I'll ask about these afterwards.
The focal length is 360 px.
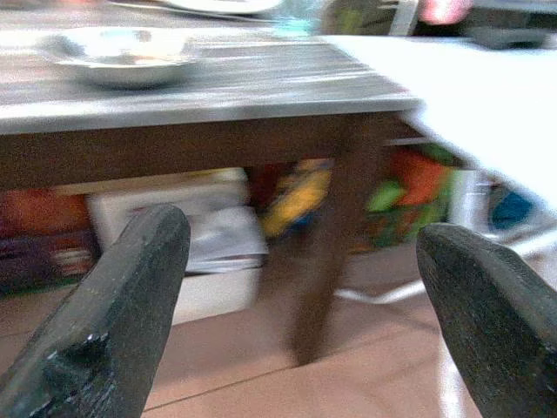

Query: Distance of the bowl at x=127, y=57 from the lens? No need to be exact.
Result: Roughly 40 cm.
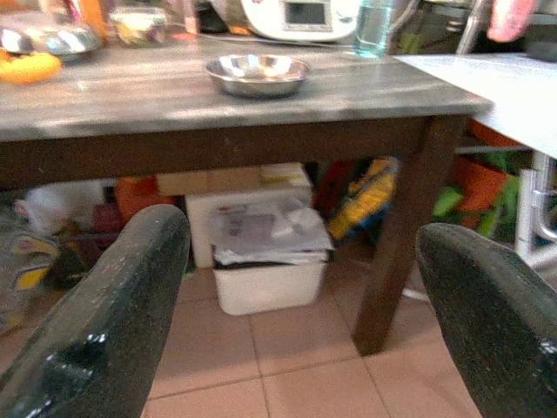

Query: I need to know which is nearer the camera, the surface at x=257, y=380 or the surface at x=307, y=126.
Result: The nearer one is the surface at x=307, y=126.
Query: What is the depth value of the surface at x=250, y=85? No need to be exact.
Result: It's roughly 46 cm from the lens.
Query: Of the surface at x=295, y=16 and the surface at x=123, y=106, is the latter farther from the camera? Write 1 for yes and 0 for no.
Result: 0
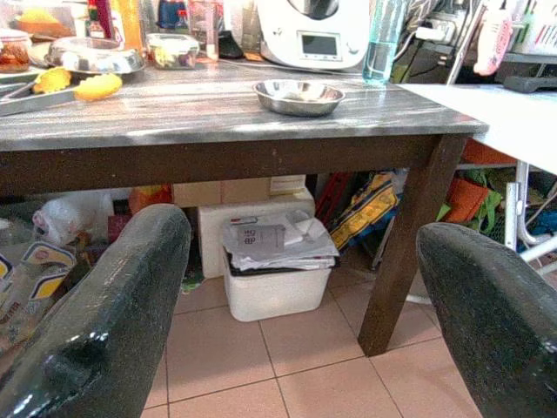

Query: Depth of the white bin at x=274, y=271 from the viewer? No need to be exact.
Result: The camera is 99 cm from the white bin at x=274, y=271.
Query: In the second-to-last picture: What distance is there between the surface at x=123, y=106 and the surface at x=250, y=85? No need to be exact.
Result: About 16 cm, straight-line.
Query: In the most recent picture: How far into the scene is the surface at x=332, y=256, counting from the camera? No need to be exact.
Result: The surface at x=332, y=256 sits about 101 cm away.
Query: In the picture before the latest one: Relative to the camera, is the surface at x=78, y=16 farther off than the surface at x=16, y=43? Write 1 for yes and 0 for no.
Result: 1
